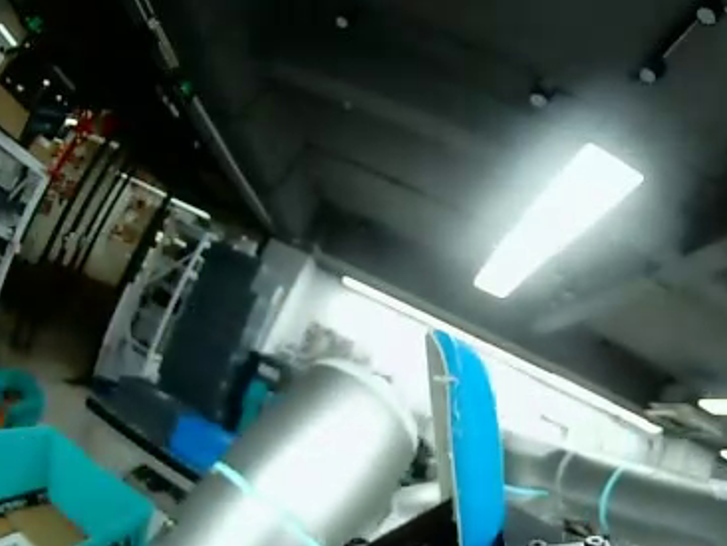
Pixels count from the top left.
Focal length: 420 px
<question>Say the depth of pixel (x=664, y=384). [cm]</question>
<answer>393.0 cm</answer>
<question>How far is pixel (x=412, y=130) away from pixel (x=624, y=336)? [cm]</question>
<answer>292.8 cm</answer>
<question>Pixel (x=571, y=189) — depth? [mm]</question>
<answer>1726 mm</answer>
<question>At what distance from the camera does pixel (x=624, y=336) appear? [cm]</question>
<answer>365.7 cm</answer>
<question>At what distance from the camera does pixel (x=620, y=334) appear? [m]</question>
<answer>3.671 m</answer>
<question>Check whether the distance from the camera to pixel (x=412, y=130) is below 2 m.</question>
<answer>no</answer>
